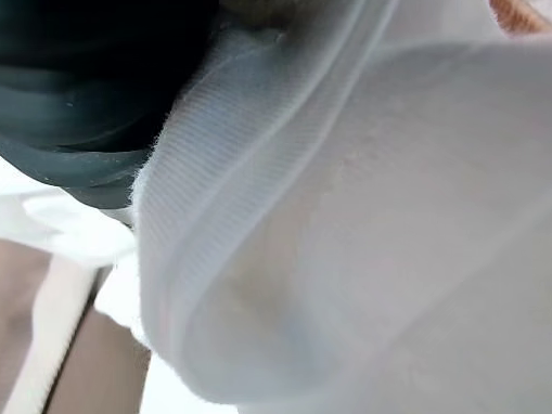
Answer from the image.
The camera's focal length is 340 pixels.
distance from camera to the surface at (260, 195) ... 0.07 m
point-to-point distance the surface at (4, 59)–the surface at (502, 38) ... 0.10 m
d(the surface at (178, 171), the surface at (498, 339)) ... 0.10 m
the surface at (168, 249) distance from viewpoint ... 0.07 m
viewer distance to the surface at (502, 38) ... 0.09 m
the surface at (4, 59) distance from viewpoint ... 0.04 m
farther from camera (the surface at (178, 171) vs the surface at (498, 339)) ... The surface at (498, 339)
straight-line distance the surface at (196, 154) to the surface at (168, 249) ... 0.02 m
